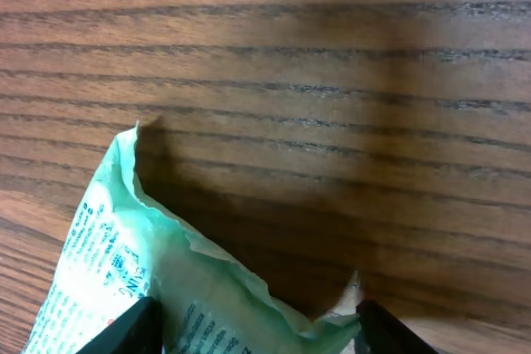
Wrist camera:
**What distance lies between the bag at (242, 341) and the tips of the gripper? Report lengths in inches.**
0.5 in

